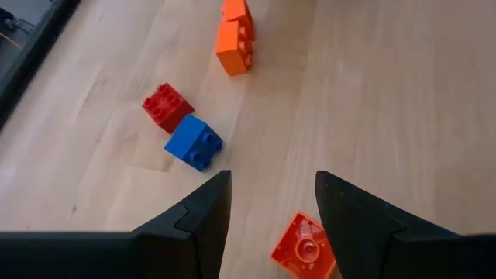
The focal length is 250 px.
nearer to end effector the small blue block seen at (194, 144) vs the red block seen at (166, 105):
The small blue block.
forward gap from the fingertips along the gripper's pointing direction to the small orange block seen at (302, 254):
1.1 cm.
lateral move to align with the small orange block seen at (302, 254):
Right by 1.9 cm.
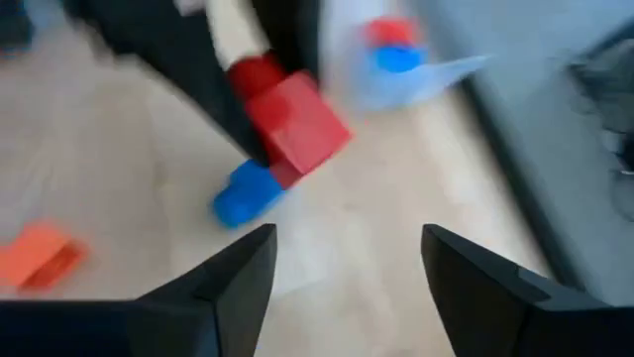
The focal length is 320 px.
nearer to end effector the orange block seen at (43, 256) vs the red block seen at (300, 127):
The red block.
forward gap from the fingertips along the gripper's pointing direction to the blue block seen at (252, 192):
9.8 cm.
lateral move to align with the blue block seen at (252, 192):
Left by 5.4 cm.
